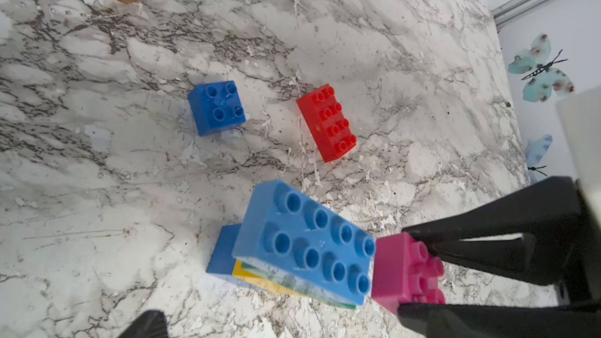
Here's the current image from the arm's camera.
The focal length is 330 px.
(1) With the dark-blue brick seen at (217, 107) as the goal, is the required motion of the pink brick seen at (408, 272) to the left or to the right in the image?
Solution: left
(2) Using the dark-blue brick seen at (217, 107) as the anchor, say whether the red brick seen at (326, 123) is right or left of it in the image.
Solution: right
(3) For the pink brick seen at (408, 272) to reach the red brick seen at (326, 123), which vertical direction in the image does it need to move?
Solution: up
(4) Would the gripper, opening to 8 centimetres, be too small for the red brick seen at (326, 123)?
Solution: nope
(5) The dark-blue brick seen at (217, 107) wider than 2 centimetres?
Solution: yep
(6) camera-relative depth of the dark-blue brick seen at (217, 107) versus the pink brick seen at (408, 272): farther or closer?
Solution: farther
